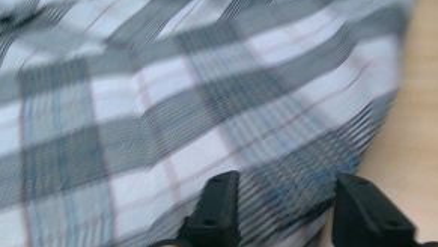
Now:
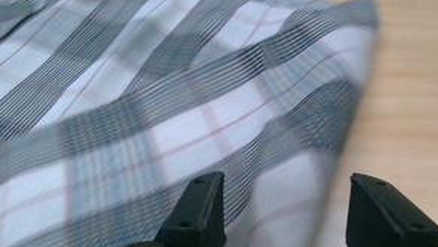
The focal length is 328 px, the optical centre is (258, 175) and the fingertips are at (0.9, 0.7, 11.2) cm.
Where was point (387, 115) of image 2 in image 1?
[425, 90]
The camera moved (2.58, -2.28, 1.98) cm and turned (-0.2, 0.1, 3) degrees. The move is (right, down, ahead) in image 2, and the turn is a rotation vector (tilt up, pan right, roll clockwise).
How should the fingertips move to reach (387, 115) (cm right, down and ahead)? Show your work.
Same point in image 1: (425, 90)
Lens distortion: small
Without the rotation = (425, 90) rotated by (0.2, -0.1, -3) degrees = (420, 80)
Shift in y = 80 - 115 = -35 px
Pixels from centre = 80 - 175 = -95 px
Depth = (focal length * move down - pixels from centre * move ahead) / shift = (328 * (-2.28) - (-95) * 1.98) / (-35) = (-747.84 - (-188.1)) / (-35) = -559.74 / (-35) = 16.0 cm
Right of the camera = (x - centre x) * depth / focal length = (387 - 258) * 16.0 / 328 = 6.3 cm
Down from the camera = (y - centre y) * depth / focal length = (115 - 175) * 16.0 / 328 = -2.9 cm
From the fingertips = (right, down, depth) - fingertips = (6.3, -2.9, 16.0) - (0.9, 0.7, 11.2) = (5.4, -3.6, 4.8) cm
Between the fingers? no
